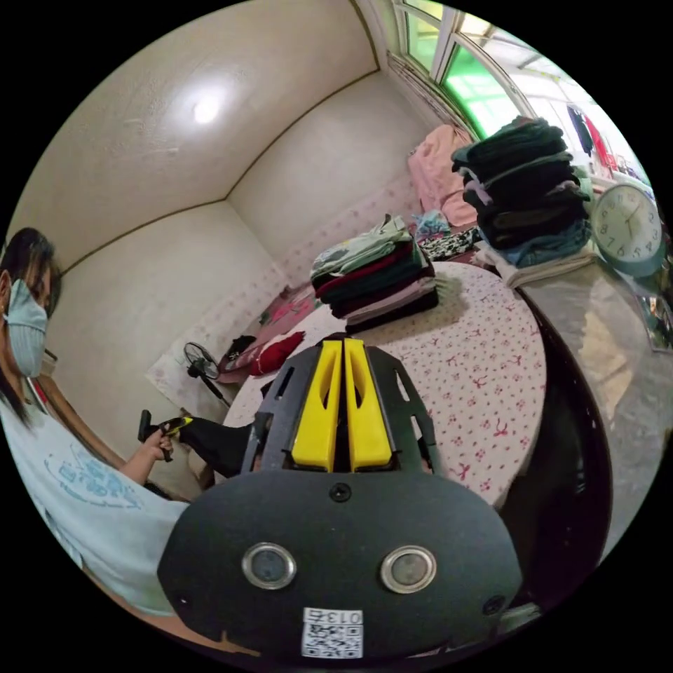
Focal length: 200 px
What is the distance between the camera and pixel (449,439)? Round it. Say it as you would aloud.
Twenty-eight centimetres.
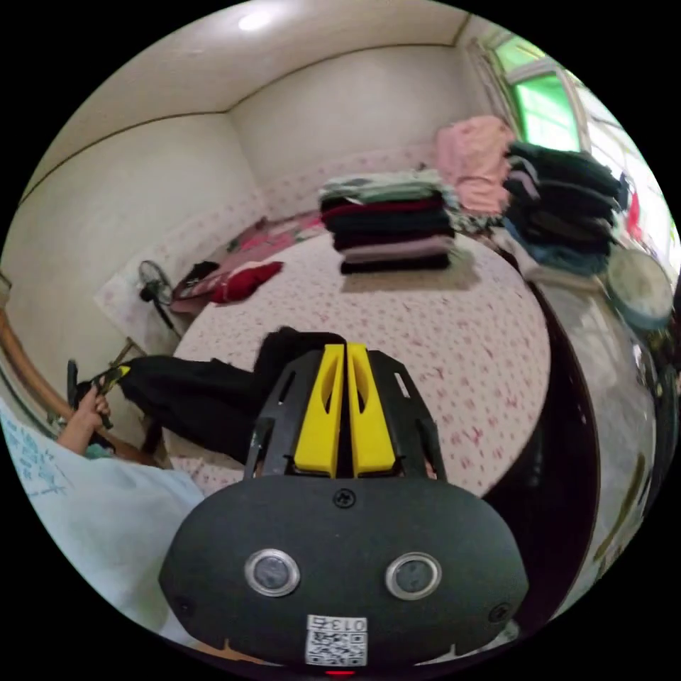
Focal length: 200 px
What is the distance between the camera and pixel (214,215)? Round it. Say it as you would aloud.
One hundred seventy-seven centimetres.
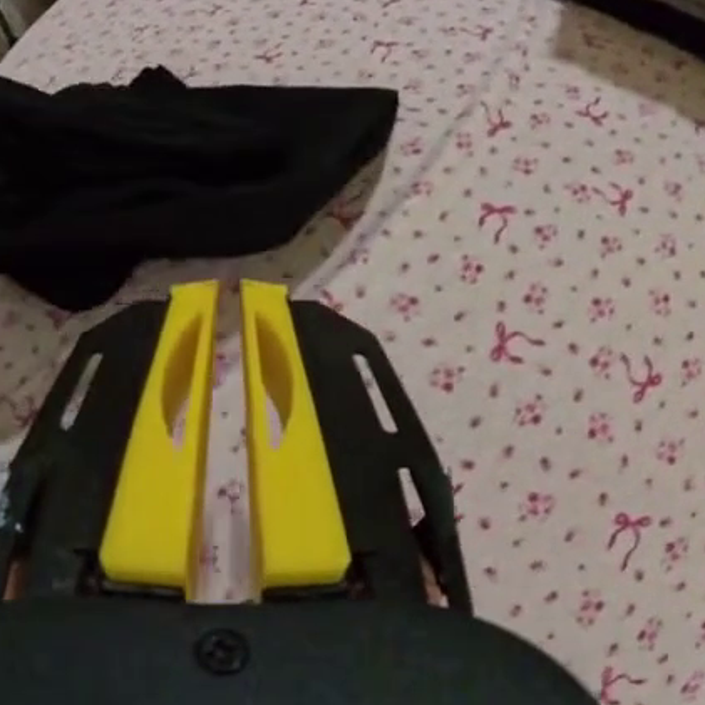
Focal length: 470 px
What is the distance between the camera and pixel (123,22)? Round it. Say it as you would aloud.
Forty-four centimetres.
